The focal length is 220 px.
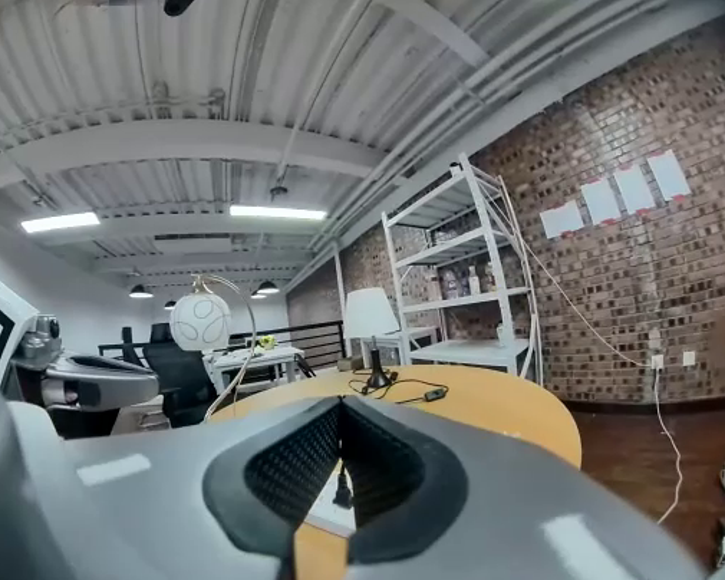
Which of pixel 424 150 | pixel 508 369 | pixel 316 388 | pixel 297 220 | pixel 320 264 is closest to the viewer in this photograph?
pixel 316 388

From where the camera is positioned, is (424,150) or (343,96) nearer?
(343,96)

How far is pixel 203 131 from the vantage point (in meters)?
1.227

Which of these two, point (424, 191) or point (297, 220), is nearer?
point (424, 191)

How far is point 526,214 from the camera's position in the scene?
1.375 metres

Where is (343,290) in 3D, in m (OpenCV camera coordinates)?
(-0.325, 0.012, 3.742)

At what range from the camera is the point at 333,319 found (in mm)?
4164

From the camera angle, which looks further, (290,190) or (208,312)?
(290,190)

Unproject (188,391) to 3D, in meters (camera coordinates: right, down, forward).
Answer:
(-1.295, 0.766, 1.244)

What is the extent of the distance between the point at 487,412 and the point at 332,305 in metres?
3.864

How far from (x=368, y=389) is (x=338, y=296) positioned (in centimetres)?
330.2

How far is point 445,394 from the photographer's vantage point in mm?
547

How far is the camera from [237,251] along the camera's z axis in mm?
4033

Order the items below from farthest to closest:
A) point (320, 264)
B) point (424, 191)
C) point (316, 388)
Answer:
point (320, 264) → point (424, 191) → point (316, 388)

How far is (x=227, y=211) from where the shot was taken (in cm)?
272.1

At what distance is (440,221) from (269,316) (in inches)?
182.39

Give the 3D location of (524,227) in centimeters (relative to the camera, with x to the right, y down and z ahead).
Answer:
(122.6, -46.9, 139.7)

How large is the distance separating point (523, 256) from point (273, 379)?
132.62 inches

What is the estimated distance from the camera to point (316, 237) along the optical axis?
3538 millimetres

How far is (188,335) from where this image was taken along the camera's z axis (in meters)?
0.309

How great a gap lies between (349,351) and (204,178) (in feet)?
10.545

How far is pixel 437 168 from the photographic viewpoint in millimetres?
1996

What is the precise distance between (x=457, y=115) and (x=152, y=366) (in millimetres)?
2996
